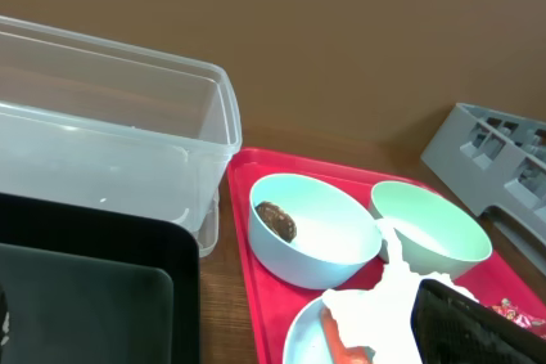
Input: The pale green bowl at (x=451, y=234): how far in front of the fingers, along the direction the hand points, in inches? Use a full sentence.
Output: Along the gripper's pointing direction, the pale green bowl at (x=451, y=234) lies ahead of the fingertips by 11.4 in.
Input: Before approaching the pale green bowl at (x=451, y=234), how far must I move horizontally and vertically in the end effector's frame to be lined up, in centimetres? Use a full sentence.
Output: The alignment correction needed for the pale green bowl at (x=451, y=234) in the tool frame is 25.4 cm right and 20.1 cm down.
